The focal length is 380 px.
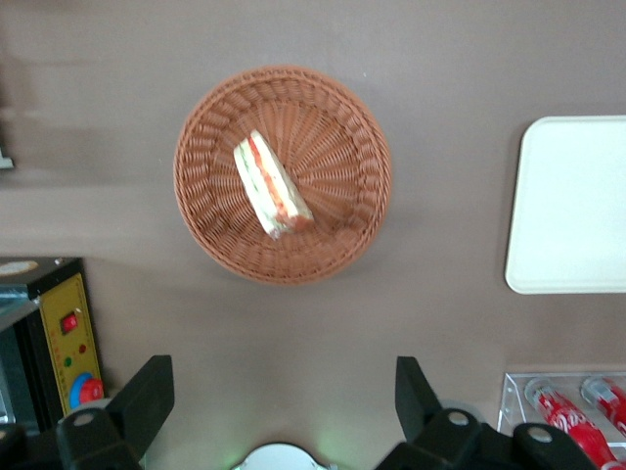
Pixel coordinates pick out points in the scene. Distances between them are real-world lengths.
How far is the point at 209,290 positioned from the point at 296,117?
0.994 ft

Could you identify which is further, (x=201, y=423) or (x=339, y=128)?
(x=201, y=423)

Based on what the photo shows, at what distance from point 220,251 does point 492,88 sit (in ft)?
1.46

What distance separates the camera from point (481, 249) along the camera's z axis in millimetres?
589

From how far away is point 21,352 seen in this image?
19.12 inches

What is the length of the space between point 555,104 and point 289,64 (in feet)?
1.24

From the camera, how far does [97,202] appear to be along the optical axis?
22.63 inches

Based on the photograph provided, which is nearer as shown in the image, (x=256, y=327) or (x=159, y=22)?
(x=159, y=22)

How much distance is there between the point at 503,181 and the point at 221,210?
420 millimetres

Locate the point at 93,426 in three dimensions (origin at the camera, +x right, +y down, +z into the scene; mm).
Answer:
(-60, 50, 102)

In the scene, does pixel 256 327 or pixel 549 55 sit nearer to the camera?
pixel 549 55

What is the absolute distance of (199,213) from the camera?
537 millimetres

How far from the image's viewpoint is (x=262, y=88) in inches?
19.47

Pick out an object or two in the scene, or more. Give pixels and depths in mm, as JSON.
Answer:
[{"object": "round reddish-brown woven wicker basket", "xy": [337, 236], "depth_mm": 564}]

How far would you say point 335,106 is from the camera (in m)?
0.50

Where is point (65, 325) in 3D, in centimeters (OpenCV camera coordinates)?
(-36.2, 12.3, 54.4)

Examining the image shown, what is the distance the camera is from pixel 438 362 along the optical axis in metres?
0.64

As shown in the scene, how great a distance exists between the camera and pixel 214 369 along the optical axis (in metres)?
0.65
